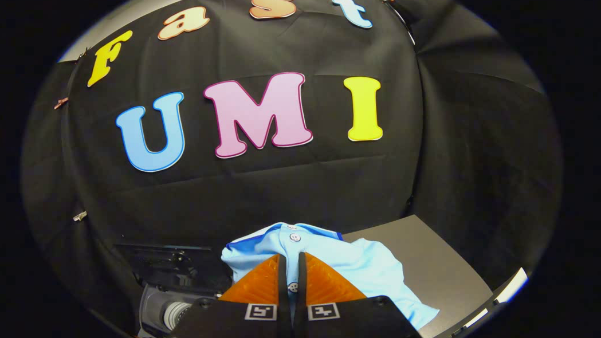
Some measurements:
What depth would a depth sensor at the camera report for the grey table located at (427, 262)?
That's 22.9 cm.
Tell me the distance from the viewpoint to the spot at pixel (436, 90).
Estimated at 62.7 cm.
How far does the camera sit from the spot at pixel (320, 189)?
Close to 76.3 cm.
